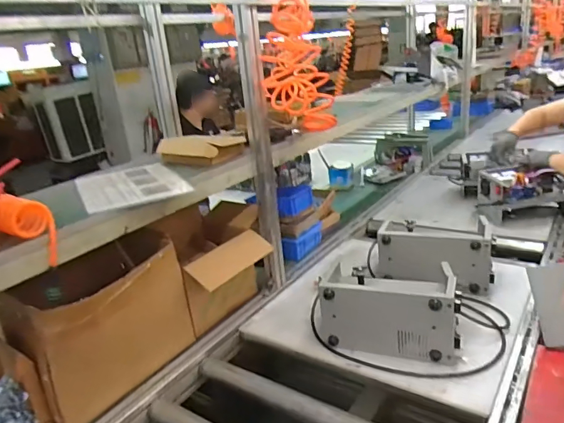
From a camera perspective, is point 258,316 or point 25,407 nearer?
point 25,407

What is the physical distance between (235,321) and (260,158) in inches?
16.85

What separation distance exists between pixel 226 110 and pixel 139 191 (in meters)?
1.916

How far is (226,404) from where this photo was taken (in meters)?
1.691

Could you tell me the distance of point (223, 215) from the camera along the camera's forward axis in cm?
135.1

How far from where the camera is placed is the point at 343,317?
38.26 inches

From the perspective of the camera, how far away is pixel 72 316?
2.587 ft

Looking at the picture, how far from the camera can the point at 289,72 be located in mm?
1149

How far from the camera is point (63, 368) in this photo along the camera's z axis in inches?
31.70

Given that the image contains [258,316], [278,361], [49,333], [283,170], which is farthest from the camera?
[283,170]

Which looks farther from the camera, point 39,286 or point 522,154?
point 522,154

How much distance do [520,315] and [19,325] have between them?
107.4 centimetres

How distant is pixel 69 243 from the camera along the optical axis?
2.591 feet

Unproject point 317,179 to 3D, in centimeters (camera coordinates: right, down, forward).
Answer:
(17.3, -15.6, 217.9)

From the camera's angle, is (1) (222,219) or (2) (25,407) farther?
(1) (222,219)

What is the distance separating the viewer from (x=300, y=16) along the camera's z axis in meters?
1.070

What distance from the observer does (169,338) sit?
100.5cm

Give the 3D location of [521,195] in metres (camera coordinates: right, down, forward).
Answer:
(0.800, -0.053, 1.479)

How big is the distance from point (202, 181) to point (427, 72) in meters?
1.679

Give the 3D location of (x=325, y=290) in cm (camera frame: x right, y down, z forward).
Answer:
(9.3, 17.0, 95.0)

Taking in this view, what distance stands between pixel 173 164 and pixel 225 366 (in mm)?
511

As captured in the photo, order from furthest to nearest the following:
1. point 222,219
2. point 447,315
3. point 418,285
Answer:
point 222,219
point 418,285
point 447,315

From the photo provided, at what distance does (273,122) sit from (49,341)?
2.418ft
